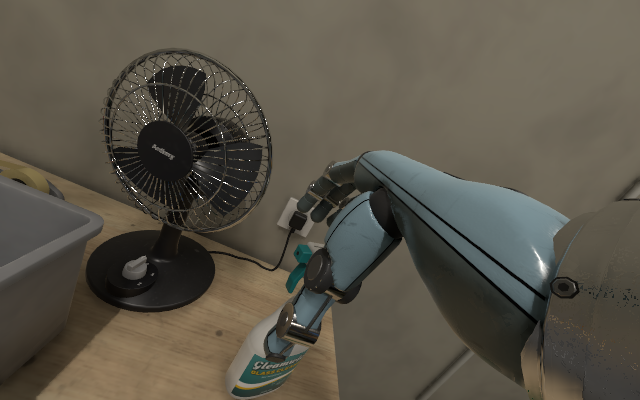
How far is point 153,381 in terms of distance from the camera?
12.65 inches

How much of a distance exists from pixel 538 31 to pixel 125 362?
91.1cm

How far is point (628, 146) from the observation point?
567mm

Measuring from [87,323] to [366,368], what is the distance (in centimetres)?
78.8

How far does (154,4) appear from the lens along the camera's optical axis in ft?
1.472

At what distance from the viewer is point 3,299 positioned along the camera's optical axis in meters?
0.208

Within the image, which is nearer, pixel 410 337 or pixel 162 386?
pixel 162 386

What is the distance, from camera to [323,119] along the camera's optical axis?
528 millimetres

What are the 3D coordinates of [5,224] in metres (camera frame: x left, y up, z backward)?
(0.361, -0.028, -0.275)

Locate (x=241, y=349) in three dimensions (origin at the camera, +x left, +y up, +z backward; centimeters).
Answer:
(11.1, -21.2, -33.9)

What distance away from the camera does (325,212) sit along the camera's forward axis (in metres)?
0.247

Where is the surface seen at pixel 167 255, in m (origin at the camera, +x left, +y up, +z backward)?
(0.285, -0.104, -0.446)

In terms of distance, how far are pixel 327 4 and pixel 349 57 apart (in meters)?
0.099

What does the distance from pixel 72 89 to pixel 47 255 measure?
473 millimetres

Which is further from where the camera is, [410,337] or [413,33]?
[410,337]

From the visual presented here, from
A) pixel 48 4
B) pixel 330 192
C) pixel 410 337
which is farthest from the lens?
pixel 410 337

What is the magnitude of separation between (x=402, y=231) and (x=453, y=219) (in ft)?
0.086

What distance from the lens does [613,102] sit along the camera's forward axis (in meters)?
0.531

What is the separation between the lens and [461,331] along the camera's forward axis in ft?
0.202

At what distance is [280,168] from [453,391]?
100.9cm

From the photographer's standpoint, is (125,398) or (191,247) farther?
(191,247)

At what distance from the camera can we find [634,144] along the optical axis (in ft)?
1.856

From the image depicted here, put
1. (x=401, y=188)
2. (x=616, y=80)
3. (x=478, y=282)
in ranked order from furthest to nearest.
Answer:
1. (x=616, y=80)
2. (x=401, y=188)
3. (x=478, y=282)
